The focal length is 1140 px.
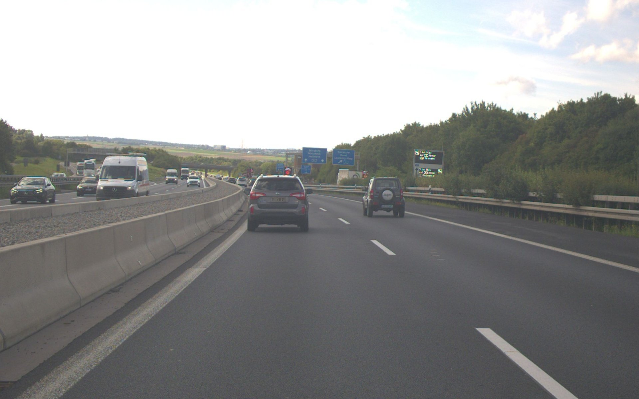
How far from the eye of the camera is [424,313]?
13.3 meters

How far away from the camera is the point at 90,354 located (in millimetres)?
9935

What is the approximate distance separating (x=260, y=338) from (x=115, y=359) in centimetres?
174

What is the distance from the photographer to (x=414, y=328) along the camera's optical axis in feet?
39.2

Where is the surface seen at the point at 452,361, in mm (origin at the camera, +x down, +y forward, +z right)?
(1418, 9811, 1163)

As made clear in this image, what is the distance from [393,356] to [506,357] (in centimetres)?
98

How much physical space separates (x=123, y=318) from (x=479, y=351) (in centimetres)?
432

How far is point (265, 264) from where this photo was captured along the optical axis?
20.7 meters

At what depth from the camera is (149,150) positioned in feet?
200

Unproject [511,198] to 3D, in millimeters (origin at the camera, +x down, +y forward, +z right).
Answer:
(116, 53908, 9172)

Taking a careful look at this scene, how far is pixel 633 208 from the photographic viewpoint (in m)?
38.1

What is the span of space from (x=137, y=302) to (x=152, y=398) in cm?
643

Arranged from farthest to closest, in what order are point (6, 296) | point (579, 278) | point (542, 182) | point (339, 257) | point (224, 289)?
point (542, 182) > point (339, 257) > point (579, 278) > point (224, 289) > point (6, 296)

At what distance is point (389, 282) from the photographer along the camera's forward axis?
672 inches

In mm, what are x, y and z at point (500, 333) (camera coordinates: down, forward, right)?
(1392, 11552, 1857)

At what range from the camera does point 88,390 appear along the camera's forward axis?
8315 mm

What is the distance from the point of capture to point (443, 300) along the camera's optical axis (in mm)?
14629

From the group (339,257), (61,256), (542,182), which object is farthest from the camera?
(542,182)

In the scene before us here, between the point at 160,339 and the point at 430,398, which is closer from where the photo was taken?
the point at 430,398

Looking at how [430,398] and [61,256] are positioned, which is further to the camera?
[61,256]

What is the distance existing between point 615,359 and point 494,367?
119 cm

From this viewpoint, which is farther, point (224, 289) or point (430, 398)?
point (224, 289)

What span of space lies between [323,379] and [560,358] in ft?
7.89
